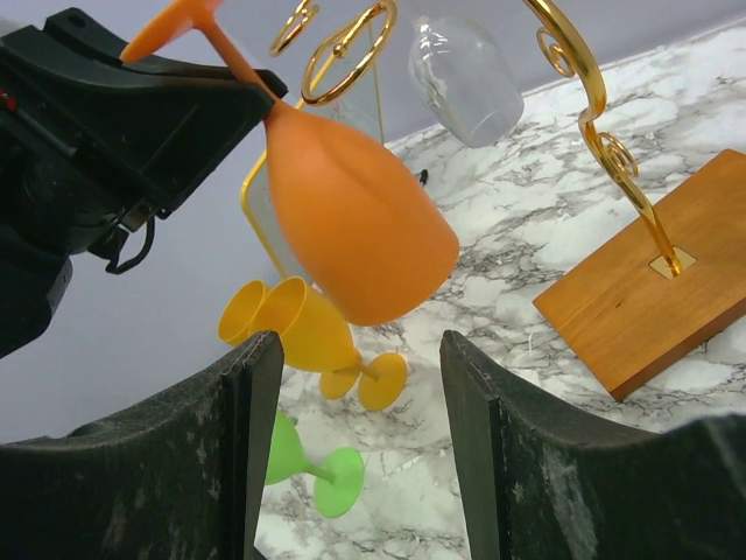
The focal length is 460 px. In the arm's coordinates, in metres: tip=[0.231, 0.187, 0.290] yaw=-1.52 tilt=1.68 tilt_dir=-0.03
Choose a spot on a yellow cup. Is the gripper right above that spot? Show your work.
Yellow cup: pixel (234, 327)
Going straight down, the gripper lands at: (640, 558)
Offset right in the image ≈ -0.300 m
Offset up in the image ≈ 0.263 m
Image right, in the arm's axes = (cos(yaw), sin(yaw)) = (cos(-1.52), sin(-1.52)) = (0.051, -0.999)
Image up, in the arm's axes = (-sin(yaw), cos(yaw)) = (0.999, 0.051)
Move = offset right * image right + offset up * image up = -0.300 * (0.051, -0.999) + 0.263 * (0.999, 0.051) = (0.247, 0.313) m
Goal = tip + move = (0.231, 0.187) + (0.247, 0.313) = (0.478, 0.500) m
Length of the move = sqrt(0.247^2 + 0.313^2) = 0.399 m
Lined up (within 0.02 m)? 0.399 >= 0.02, so no
